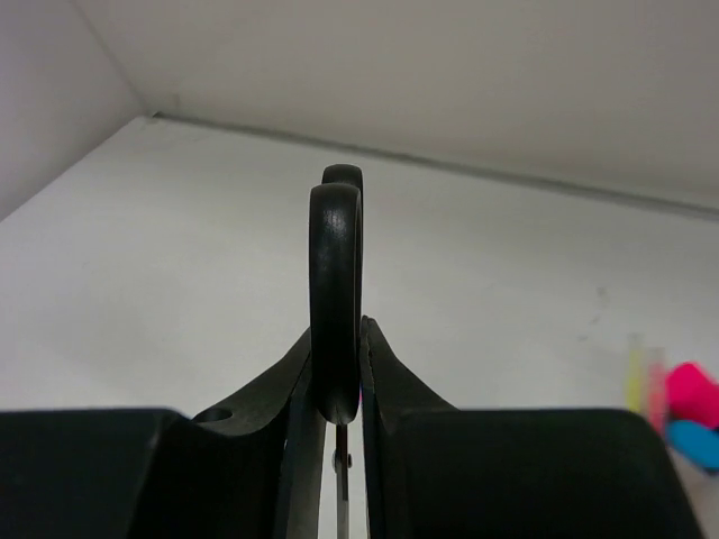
Input: Who's closer to the camera, the surface at (367, 300) or the surface at (284, 225)?
Output: the surface at (367, 300)
Input: How far away from the viewer does the surface at (7, 174) sit?
Output: about 71.0 centimeters
Input: Find the depth of the surface at (487, 157).
Output: about 53.5 centimeters
Input: Can you estimate how far the surface at (488, 70) is from the surface at (284, 225)?
Output: about 28.6 centimeters
Input: what depth is the surface at (699, 442) at
Output: about 20.4 centimeters
Input: What depth would a depth sensor at the camera report for the surface at (488, 70)?
Output: about 45.0 centimeters
Input: How far off is the surface at (637, 167) from whoever took this picture?
Output: about 44.7 centimeters
